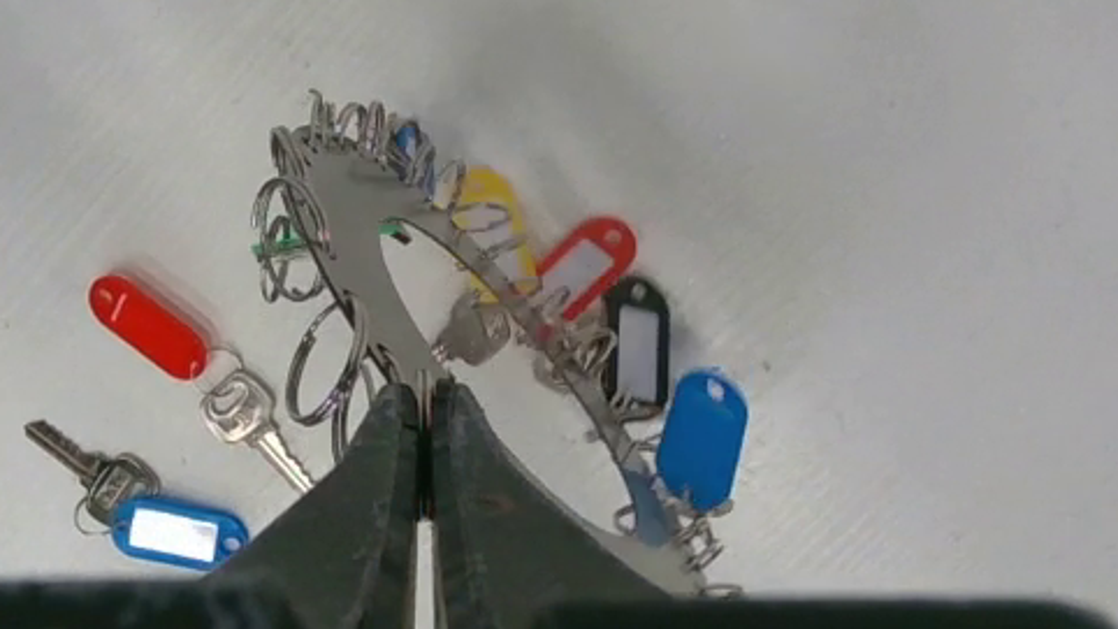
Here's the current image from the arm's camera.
1. If the blue-tagged key at column 703, row 432 is towed to the right on screen, is it being pulled toward the red-tagged key at column 128, row 309?
no
2. For an arm entering from the left edge of the camera's view, which of the red-tagged key at column 128, row 309 or the blue-tagged key at column 703, row 432 is first in line?
the red-tagged key
